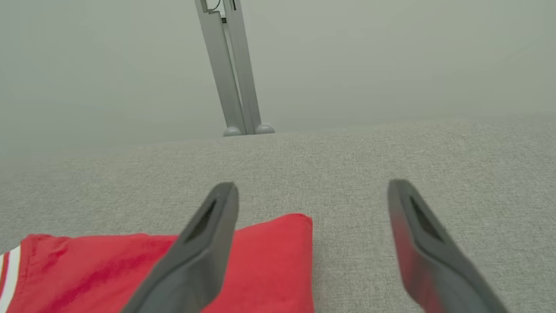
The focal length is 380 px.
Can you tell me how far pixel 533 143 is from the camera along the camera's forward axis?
37.8 centimetres

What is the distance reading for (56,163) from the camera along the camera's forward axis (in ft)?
1.550

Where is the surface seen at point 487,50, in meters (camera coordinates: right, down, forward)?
(0.378, -0.191, 0.655)

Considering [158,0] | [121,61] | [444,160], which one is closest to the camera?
[444,160]

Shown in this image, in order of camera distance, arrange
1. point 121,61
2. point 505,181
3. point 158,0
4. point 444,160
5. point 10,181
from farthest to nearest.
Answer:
point 121,61
point 158,0
point 10,181
point 444,160
point 505,181

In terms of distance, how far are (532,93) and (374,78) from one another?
30.5 centimetres

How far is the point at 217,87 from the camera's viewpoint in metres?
0.753

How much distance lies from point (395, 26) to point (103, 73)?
0.567 meters

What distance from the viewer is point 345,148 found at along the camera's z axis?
41.2 centimetres

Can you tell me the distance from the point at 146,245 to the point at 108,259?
0.025 m

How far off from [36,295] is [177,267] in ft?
0.734

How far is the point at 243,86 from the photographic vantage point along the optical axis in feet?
2.451

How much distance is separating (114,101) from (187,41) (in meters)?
0.214

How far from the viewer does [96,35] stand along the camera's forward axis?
0.721 metres

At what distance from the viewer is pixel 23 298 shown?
244 mm

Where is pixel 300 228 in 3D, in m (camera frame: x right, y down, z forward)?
(0.016, 0.050, 0.259)

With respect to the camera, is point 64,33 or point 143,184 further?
point 64,33

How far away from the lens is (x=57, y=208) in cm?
37.6

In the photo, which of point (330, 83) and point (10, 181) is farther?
point (330, 83)

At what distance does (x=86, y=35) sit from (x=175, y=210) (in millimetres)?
543

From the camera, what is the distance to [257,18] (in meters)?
0.676

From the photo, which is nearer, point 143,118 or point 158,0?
point 158,0

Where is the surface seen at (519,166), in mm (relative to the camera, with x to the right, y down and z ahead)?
(230, 10, 343)
